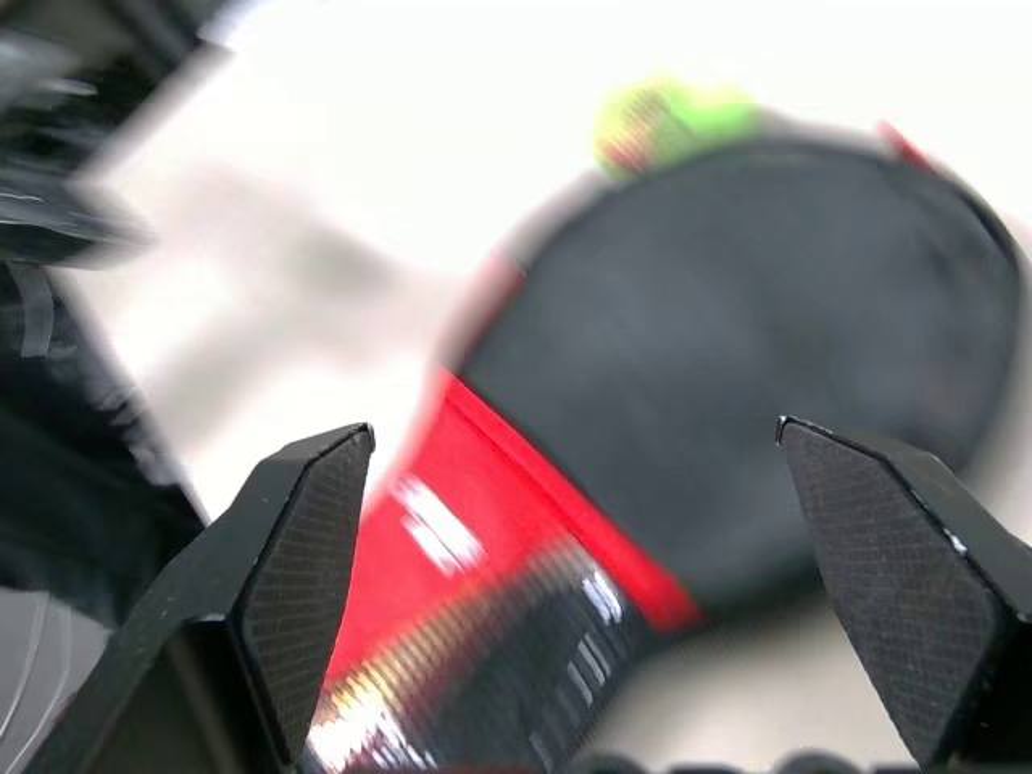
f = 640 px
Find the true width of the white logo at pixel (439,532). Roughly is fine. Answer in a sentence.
It's about 15mm across.

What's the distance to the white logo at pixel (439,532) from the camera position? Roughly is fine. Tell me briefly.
Approximately 209mm.

